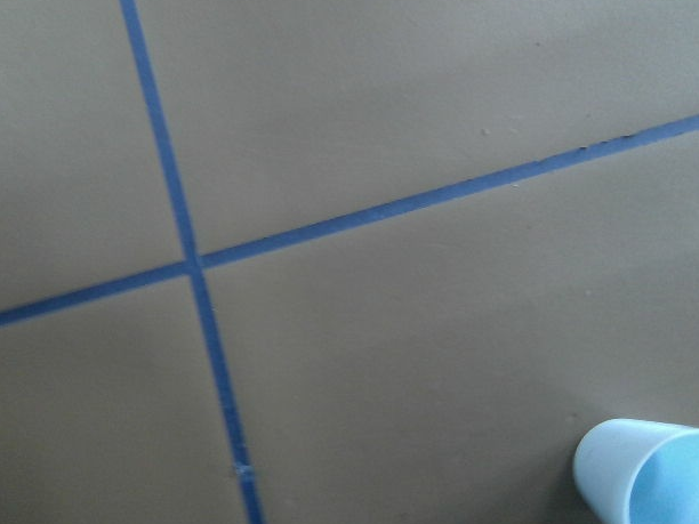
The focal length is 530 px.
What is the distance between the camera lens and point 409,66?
358 millimetres

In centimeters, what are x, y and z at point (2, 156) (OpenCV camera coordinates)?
(-23.1, -7.0, 35.2)

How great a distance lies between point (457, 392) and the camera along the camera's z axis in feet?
1.101

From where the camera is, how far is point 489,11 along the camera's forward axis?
0.363 m

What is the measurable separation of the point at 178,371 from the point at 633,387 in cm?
28.9

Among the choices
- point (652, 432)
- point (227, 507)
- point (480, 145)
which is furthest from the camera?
point (480, 145)

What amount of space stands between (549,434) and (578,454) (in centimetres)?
1.9

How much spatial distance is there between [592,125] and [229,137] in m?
0.241

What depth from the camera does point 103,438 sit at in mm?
332

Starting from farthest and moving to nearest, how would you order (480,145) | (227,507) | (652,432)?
(480,145), (227,507), (652,432)

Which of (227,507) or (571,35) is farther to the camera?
(571,35)

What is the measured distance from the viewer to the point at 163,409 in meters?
0.334

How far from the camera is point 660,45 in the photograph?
0.361 m

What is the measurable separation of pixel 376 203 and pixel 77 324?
20.8cm

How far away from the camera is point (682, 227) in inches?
13.70

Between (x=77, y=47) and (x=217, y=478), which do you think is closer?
(x=217, y=478)

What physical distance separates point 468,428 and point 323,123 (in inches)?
8.58

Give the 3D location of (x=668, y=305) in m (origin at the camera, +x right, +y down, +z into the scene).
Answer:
(0.206, 0.028, 0.342)

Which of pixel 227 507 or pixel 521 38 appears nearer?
pixel 227 507

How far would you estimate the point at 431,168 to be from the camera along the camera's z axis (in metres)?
0.352

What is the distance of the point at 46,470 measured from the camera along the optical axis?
1.080 ft

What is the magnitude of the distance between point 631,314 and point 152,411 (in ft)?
1.021

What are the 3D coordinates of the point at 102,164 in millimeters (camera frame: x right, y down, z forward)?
(-164, -64, 352)
